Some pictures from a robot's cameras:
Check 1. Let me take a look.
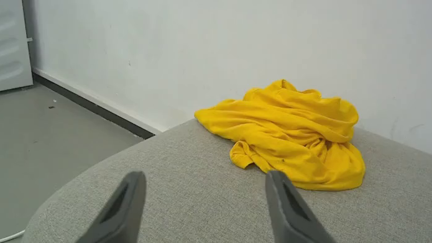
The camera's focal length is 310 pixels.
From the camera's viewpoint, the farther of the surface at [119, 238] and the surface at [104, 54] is the surface at [104, 54].
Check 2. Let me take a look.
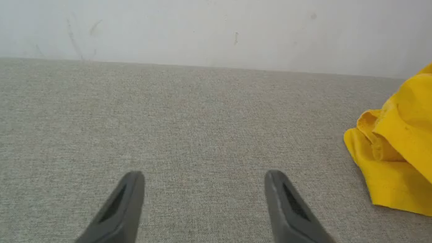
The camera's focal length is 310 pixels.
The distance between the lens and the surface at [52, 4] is 46.0 centimeters.
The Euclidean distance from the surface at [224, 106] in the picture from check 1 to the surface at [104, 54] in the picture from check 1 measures 81.7 centimeters.
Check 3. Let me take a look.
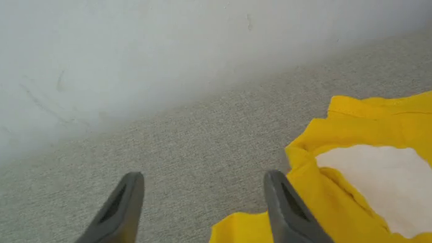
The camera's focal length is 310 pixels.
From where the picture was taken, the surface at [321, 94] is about 26.5 centimeters away.
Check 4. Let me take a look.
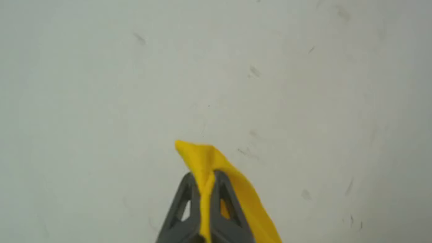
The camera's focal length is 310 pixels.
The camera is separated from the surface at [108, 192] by 34.1 centimeters.
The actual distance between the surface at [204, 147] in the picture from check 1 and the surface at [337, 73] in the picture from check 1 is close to 42.3 centimeters.
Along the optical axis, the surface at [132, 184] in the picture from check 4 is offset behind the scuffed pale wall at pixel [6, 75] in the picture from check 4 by 5.0 centimeters.
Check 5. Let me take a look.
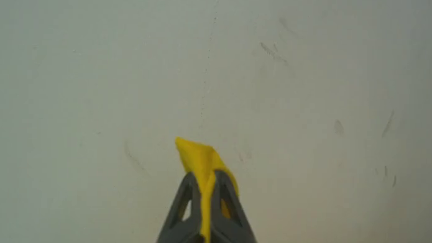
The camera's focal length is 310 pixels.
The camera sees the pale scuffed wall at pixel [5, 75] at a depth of 22.0 centimeters.
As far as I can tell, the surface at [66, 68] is 23.2 centimeters from the camera.
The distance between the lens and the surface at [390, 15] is 30.4 centimeters.
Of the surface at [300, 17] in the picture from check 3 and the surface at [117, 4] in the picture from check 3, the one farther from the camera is the surface at [300, 17] in the picture from check 3.
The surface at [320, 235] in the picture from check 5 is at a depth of 34.5 centimeters.
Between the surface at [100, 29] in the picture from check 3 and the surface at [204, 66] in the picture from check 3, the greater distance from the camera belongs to the surface at [204, 66] in the picture from check 3.
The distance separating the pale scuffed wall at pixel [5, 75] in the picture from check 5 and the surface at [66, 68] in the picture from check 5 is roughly 4.1 centimeters.
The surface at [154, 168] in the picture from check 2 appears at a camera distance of 22.1 centimeters.
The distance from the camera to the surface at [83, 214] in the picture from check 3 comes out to 20.8 centimeters.
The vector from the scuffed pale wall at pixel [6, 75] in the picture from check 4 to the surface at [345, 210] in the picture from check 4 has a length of 41.3 centimeters.
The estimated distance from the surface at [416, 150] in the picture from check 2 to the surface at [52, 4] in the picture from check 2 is 49.5 centimeters.
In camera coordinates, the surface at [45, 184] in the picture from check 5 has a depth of 24.6 centimeters.
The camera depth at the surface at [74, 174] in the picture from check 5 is 25.1 centimeters.
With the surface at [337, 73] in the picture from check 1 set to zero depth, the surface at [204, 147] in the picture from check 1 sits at -27.8 centimeters.
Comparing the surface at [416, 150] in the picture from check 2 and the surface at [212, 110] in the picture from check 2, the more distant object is the surface at [212, 110] in the picture from check 2.
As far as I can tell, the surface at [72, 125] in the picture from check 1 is 115.7 centimeters from the camera.
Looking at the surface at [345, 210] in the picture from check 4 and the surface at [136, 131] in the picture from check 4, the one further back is the surface at [345, 210] in the picture from check 4.
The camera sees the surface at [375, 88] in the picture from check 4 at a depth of 35.6 centimeters.
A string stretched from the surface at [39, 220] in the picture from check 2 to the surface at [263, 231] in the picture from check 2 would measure 13.5 centimeters.
